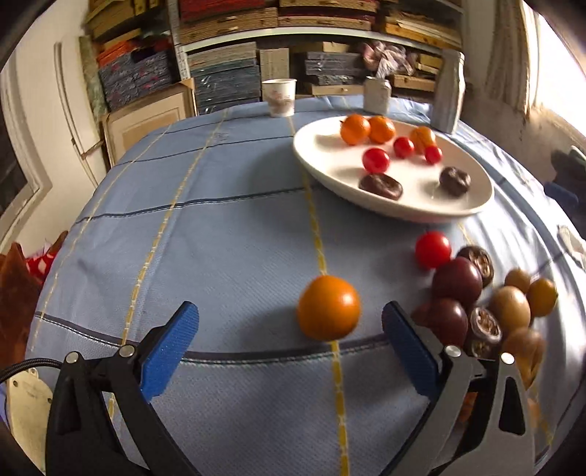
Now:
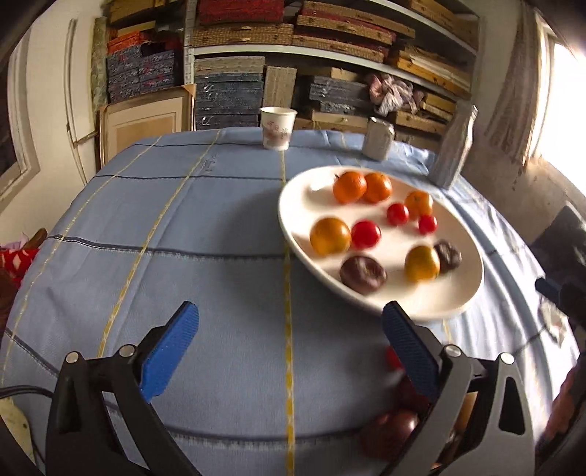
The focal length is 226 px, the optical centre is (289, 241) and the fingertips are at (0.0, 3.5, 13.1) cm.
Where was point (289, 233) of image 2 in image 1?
[307, 162]
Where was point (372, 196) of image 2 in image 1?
[377, 135]
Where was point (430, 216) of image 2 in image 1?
[434, 147]
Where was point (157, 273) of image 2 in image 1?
[188, 220]
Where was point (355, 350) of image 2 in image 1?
[386, 255]
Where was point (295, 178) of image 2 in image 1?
[304, 127]
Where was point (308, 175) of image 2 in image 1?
[316, 125]
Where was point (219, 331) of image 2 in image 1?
[252, 253]
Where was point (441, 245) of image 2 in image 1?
[450, 170]
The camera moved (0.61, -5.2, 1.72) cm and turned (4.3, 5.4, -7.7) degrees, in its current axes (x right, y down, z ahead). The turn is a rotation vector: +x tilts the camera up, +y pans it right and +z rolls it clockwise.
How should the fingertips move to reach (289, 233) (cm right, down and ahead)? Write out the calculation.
Same point in image 1: (307, 162)
Lens distortion: too large to triangulate
Depth: about 19.1 cm
Right of the camera = (x - centre x) * depth / focal length = (289 - 289) * 19.1 / 226 = 0.0 cm
Down from the camera = (y - centre y) * depth / focal length = (233 - 241) * 19.1 / 226 = -0.7 cm
Offset = (right, down, depth) - fingertips = (0.0, -0.7, 19.1) - (0.0, 3.5, 13.1) = (0.0, -4.2, 6.0) cm
Between the fingers? no
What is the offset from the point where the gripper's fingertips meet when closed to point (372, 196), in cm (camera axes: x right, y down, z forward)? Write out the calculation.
Same point in image 1: (377, 135)
Lens distortion: too large to triangulate
Depth: about 28.9 cm
Right of the camera: about 11.3 cm
Down from the camera: about -6.2 cm
Offset = (right, down, depth) - fingertips = (11.3, -6.2, 28.9) - (0.0, 3.5, 13.1) = (11.3, -9.7, 15.8) cm
Between the fingers? no
